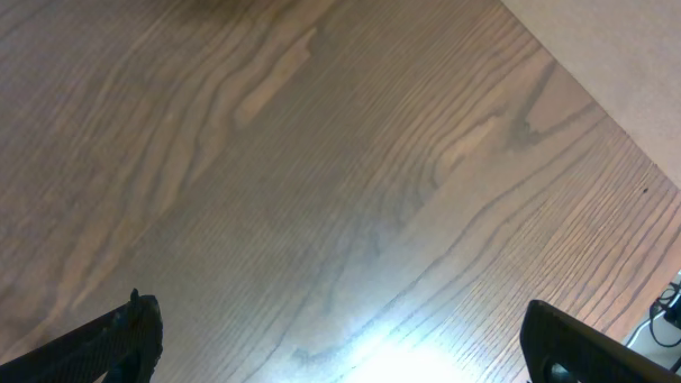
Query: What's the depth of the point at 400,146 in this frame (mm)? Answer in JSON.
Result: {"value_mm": 363}
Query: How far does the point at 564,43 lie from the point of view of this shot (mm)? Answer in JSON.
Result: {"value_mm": 382}
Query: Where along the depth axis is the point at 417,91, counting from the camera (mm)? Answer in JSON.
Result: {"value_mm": 365}
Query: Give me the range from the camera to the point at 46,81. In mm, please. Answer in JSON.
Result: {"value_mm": 323}
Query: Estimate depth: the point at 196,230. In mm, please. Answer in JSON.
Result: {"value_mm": 339}
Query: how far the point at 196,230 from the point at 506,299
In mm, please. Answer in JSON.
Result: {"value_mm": 319}
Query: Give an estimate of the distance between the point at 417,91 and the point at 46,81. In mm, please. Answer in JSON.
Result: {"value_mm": 342}
